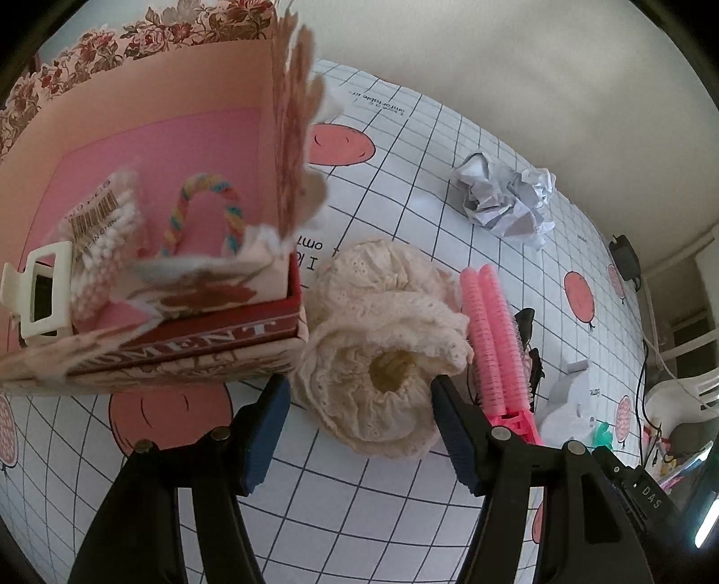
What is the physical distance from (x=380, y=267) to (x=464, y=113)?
1.219 ft

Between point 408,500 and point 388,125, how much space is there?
0.298m

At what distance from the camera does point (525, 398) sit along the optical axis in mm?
110

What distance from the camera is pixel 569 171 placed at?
1.032 feet

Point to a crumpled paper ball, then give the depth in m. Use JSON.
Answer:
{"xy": [507, 198], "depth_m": 0.160}

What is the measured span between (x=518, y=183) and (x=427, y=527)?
0.772ft

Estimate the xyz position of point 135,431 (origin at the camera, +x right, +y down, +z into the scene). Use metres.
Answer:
(-0.111, 0.061, 0.095)

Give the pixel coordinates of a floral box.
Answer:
[148, 216]

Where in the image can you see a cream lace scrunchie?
(382, 349)

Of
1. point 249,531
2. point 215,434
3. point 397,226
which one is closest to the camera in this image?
point 215,434

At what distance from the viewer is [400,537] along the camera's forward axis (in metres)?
0.113

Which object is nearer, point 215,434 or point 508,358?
point 215,434

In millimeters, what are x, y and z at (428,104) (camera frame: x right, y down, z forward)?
(87, -254, 264)

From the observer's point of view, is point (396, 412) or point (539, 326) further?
point (539, 326)

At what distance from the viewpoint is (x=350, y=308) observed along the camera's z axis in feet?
0.347

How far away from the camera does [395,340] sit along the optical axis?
100mm

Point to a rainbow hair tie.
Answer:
(206, 211)

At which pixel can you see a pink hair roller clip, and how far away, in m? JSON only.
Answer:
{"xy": [499, 349], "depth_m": 0.124}

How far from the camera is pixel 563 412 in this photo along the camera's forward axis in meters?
0.149

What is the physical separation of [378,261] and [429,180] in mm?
129

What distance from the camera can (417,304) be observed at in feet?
0.342

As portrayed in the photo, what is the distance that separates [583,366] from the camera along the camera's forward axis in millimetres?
174
